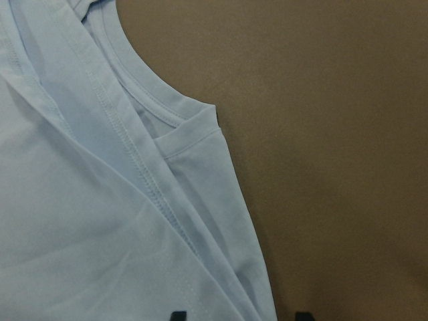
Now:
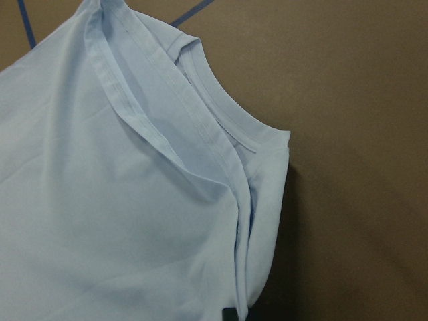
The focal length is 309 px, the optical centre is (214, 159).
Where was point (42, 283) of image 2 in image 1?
out of view
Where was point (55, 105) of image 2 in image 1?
out of view
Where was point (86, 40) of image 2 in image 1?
out of view
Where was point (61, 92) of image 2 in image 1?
out of view
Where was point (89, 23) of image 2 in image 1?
out of view
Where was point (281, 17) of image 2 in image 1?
out of view
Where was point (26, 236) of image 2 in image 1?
out of view
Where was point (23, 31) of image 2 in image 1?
out of view
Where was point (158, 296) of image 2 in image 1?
out of view
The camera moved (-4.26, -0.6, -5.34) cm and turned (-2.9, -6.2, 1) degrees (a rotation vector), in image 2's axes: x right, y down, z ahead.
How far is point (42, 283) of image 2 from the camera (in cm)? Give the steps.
Match in image 1: out of view, so can't triangulate
Estimated depth ≈ 28.1 cm
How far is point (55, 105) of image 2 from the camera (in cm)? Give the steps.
Match in image 1: out of view, so can't triangulate
Estimated depth ≈ 33.9 cm
